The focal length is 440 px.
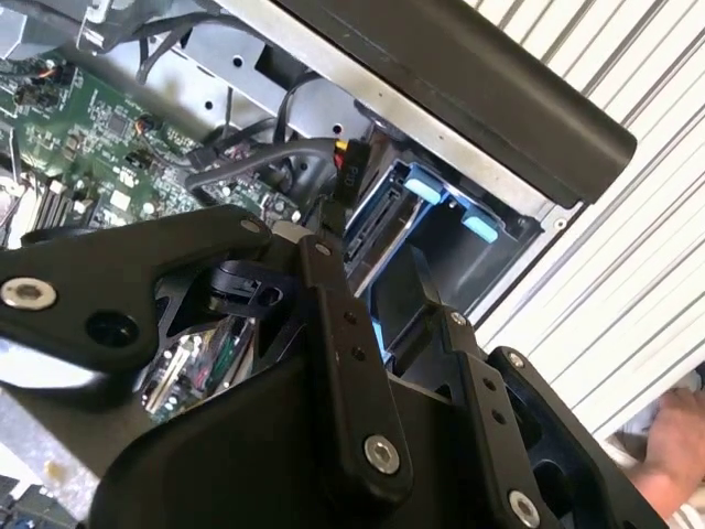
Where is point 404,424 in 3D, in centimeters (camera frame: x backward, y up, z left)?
(-8.1, -3.0, -1.0)

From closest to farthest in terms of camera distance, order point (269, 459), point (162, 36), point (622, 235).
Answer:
point (269, 459) → point (162, 36) → point (622, 235)

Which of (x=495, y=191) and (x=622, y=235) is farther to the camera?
(x=622, y=235)

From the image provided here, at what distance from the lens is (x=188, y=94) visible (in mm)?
321

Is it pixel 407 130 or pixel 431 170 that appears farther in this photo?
pixel 431 170

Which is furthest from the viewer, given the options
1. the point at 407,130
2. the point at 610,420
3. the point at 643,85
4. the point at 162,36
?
the point at 610,420

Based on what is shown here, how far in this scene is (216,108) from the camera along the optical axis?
32.4 cm

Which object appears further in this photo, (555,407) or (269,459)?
(555,407)

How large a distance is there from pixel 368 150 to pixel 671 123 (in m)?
0.29

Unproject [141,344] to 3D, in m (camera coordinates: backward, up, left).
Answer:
(-0.065, -0.012, 0.031)

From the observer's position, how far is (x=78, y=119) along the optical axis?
0.32m

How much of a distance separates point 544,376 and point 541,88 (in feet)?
1.05

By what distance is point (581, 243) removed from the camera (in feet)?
1.17

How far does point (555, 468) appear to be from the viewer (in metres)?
0.09

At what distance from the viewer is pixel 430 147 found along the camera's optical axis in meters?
0.17

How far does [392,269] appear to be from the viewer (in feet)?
0.49

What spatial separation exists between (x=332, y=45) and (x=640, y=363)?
40.3 cm

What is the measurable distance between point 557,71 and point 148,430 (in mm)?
342

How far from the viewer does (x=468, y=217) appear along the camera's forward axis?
190 millimetres

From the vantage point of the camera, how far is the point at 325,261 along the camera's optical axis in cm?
11.3

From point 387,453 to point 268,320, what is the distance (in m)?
0.05

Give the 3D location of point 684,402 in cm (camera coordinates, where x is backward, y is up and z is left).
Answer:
(-57.3, -18.5, -44.3)

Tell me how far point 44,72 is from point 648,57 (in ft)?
1.39
